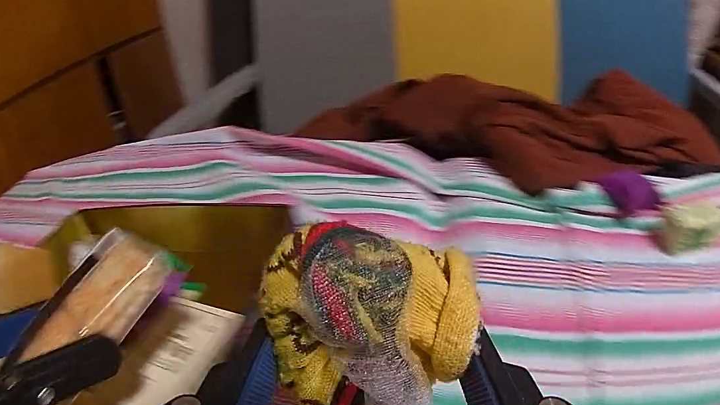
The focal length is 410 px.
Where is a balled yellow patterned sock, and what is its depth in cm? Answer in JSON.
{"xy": [369, 313], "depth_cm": 9.6}
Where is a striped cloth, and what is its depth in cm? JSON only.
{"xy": [635, 320], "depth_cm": 22.8}
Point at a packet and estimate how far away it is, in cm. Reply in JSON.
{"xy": [103, 293], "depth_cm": 13.8}
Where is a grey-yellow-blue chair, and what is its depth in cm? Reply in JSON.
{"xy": [470, 7], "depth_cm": 81.4}
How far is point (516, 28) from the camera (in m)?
0.807
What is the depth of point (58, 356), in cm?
10.9
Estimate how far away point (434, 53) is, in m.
0.878
